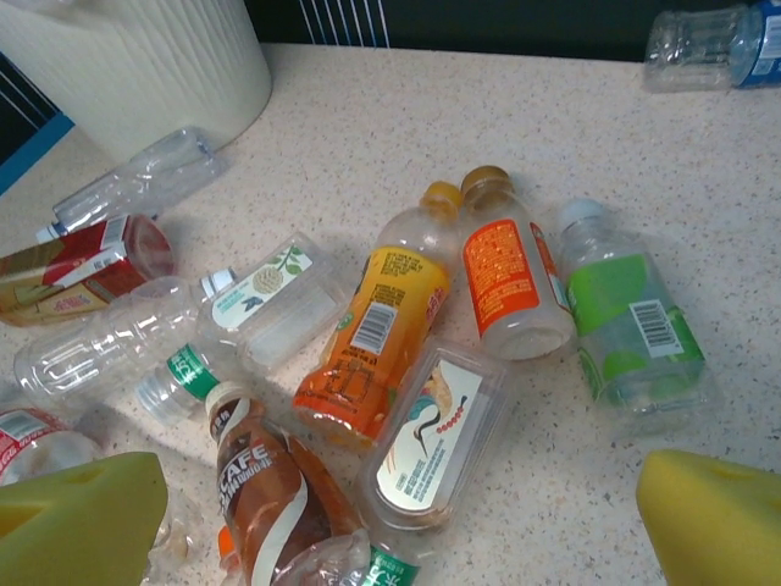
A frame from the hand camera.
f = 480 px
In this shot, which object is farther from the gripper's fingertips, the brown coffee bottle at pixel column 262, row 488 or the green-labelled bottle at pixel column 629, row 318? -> the green-labelled bottle
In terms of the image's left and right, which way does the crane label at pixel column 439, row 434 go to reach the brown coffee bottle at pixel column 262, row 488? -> left
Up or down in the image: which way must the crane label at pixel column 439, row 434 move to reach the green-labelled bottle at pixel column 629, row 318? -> up
